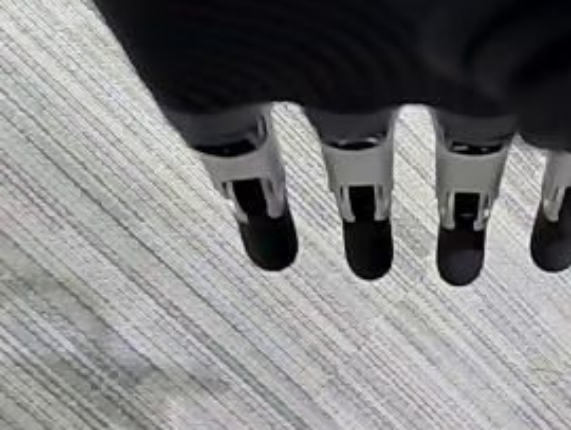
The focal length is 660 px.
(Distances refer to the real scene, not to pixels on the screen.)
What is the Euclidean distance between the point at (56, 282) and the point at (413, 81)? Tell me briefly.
My estimate is 569 mm.

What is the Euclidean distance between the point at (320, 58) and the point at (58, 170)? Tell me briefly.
My estimate is 592 mm.

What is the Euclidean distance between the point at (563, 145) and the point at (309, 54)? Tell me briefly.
My estimate is 34 mm.

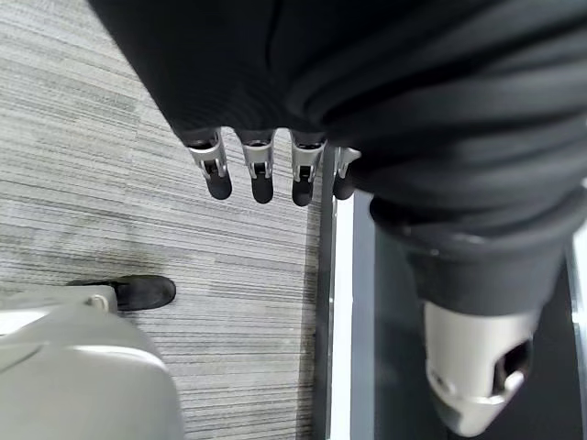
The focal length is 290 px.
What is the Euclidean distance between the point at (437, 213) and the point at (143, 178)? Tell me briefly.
My estimate is 638 mm.

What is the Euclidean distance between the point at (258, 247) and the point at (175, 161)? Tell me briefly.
My estimate is 258 mm.

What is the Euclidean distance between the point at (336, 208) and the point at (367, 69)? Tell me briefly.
My estimate is 583 mm.

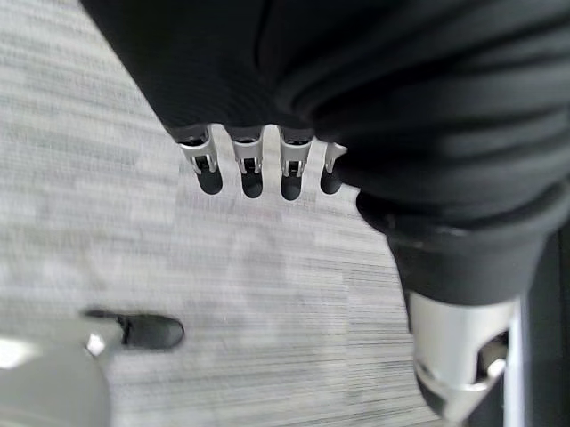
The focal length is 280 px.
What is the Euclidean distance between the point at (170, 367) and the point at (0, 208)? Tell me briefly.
My estimate is 410 mm.

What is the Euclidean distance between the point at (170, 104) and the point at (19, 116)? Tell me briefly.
My estimate is 622 mm.

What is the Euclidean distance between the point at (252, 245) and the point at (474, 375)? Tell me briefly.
My estimate is 558 mm.

